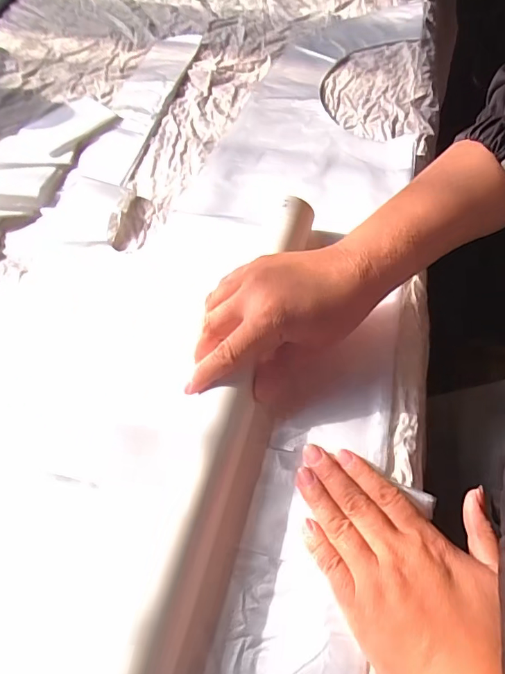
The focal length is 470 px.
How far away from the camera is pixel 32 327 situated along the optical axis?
41.2 centimetres

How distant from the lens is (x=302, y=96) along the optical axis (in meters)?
0.499

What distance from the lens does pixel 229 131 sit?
49.3 cm

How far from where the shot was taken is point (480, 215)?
30.1 centimetres

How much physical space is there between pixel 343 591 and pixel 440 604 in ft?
0.167

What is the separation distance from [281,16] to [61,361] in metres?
0.511

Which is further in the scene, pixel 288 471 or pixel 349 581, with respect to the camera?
pixel 288 471

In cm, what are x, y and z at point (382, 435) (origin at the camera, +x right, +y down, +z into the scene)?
(8.8, 6.5, 31.0)

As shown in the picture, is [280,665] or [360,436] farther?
[360,436]

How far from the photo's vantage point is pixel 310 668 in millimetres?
257

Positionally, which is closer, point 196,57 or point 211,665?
point 211,665

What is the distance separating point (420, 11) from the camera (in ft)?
1.765

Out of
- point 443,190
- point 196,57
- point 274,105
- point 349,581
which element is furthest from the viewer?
point 196,57

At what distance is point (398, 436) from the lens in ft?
1.018

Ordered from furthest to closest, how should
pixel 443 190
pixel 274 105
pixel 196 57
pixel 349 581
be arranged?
pixel 196 57, pixel 274 105, pixel 443 190, pixel 349 581

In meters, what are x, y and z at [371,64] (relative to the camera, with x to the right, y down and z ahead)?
(0.137, -0.311, 0.514)

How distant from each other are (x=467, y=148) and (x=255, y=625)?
325mm

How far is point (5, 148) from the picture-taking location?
0.521 meters

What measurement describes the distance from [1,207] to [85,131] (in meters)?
0.122

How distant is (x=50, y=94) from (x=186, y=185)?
0.833 feet

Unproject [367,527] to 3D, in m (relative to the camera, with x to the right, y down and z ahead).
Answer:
(0.067, 0.109, 0.270)

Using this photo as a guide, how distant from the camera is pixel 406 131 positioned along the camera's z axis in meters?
0.460

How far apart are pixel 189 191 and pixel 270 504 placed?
29.5 cm
